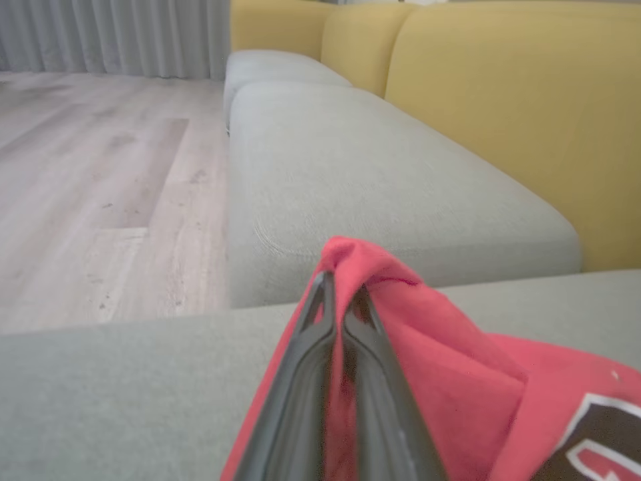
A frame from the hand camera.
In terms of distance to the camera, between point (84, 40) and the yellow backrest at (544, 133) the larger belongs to point (84, 40).
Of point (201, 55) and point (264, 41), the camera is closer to point (264, 41).
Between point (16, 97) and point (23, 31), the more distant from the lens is point (23, 31).
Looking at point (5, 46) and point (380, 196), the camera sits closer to point (380, 196).
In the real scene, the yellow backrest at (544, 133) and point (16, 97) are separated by 2.90 meters, point to point.
